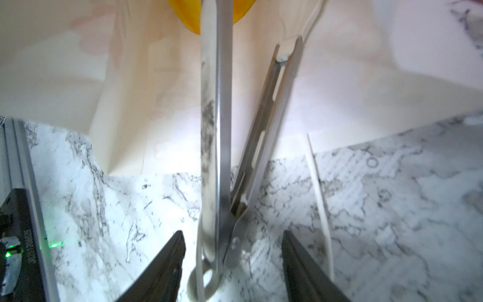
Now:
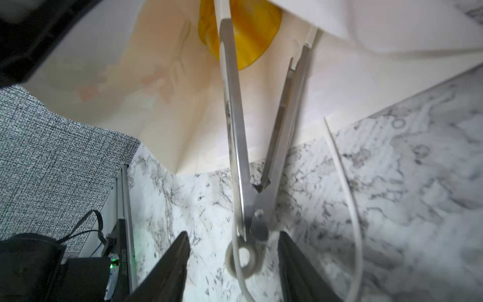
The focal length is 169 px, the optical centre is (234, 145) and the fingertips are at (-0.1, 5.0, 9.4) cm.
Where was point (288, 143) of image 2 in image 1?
[268, 154]
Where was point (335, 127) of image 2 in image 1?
[317, 148]
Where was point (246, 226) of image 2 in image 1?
[219, 253]
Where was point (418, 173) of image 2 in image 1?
[377, 215]
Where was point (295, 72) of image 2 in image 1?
[286, 69]
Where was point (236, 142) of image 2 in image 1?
[218, 164]
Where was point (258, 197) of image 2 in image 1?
[235, 224]
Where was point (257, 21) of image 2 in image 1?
out of view
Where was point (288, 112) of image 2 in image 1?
[274, 119]
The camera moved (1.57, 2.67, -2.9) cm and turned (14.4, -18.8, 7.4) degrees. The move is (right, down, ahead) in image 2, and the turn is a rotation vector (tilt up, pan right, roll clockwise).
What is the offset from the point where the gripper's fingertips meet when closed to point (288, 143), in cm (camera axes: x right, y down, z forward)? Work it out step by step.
In image 1: (268, 154)
Lens distortion: small
Corrected for the turn = (268, 154) rotated by (-14.4, 18.8, -7.4) degrees = (340, 193)
Shift in x = 340 - 288 = 52 px
Pixels from centre = 340 - 234 = 106 px
Depth = (focal length × move right - pixels from centre × move ahead) / shift = (169 × 1.57 - 106 × (-2.9)) / 52 = (265.33 - (-307.4)) / 52 = 572.73 / 52 = 11.0 cm
Right of the camera = (x - centre x) × depth / focal length = (288 - 234) × 11.0 / 169 = 3.5 cm
Down from the camera = (y - centre y) × depth / focal length = (143 - 145) × 11.0 / 169 = -0.1 cm
From the fingertips = (right, down, depth) - fingertips = (3.5, -0.1, 11.0) - (-0.1, 5.0, 9.4) = (3.6, -5.1, 1.6) cm
Between the fingers? no
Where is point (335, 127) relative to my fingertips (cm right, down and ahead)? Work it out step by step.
In image 1: (317, 148)
Lens distortion: small
Corrected for the turn = (317, 148) rotated by (-14.4, 18.8, -7.4) degrees = (410, 180)
Shift in x = 410 - 335 = 75 px
Pixels from centre = 410 - 234 = 176 px
Depth = (focal length × move right - pixels from centre × move ahead) / shift = (169 × 1.57 - 176 × (-2.9)) / 75 = (265.33 - (-510.4)) / 75 = 775.73 / 75 = 10.3 cm
Right of the camera = (x - centre x) × depth / focal length = (335 - 234) × 10.3 / 169 = 6.2 cm
Down from the camera = (y - centre y) × depth / focal length = (127 - 145) × 10.3 / 169 = -1.1 cm
From the fingertips = (right, down, depth) - fingertips = (6.2, -1.1, 10.3) - (-0.1, 5.0, 9.4) = (6.3, -6.1, 0.9) cm
Between the fingers? no
